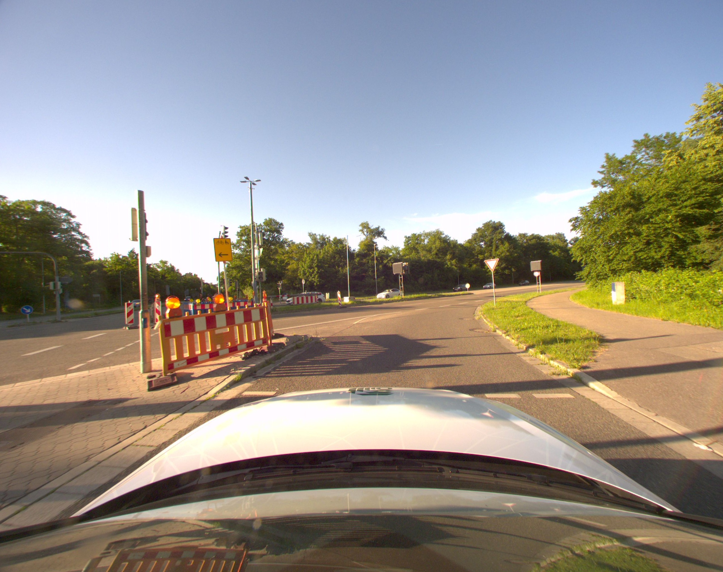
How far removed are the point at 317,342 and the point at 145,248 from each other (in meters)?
4.35

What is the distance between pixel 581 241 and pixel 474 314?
15.2 meters

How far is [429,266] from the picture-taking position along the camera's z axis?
7098 centimetres

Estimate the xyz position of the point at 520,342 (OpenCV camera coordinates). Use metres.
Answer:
(3.75, 1.39, 6.57)

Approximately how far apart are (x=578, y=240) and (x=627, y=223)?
491 cm

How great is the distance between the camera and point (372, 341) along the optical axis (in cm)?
744

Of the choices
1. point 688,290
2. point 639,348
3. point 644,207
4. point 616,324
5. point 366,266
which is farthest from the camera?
point 366,266

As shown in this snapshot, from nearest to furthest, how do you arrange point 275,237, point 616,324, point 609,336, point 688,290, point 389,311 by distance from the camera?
point 609,336
point 616,324
point 688,290
point 389,311
point 275,237

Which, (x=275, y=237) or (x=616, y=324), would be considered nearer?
(x=616, y=324)

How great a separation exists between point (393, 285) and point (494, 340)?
51.7 meters

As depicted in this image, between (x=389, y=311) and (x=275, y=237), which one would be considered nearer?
(x=389, y=311)

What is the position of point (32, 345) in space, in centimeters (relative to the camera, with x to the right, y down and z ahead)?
(-1176, 211, 951)

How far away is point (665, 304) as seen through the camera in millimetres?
9929

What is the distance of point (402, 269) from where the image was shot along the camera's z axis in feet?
93.5

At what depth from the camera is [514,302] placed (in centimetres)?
1721

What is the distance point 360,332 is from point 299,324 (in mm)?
3875

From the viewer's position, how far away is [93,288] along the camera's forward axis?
74649 mm

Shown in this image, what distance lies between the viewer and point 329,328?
9.95 m

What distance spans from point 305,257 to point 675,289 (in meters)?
46.1

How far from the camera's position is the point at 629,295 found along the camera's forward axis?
1308 centimetres

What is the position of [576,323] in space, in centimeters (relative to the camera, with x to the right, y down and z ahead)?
(672, 123, 864)

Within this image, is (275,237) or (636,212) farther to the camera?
(275,237)

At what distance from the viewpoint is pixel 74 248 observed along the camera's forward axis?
55.7 metres
